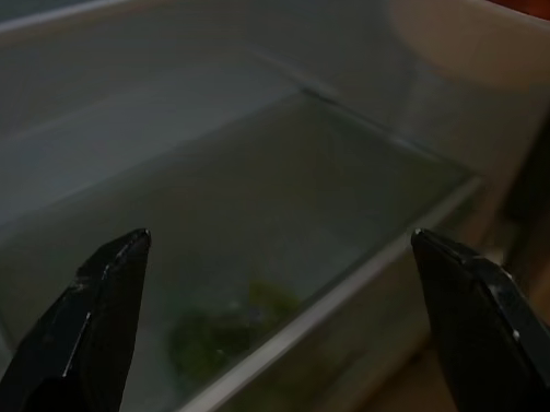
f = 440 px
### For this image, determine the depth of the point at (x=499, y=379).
0.075 m, roughly.

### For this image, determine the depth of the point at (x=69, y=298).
0.074 m, roughly.

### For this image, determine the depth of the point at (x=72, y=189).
0.427 m, roughly.

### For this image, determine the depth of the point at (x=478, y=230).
0.504 m, roughly.

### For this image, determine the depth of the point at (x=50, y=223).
0.397 m, roughly.

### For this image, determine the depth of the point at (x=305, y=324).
0.334 m, roughly.

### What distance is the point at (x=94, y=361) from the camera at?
It's roughly 0.071 m from the lens.

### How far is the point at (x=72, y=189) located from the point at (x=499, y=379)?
About 0.429 m apart.

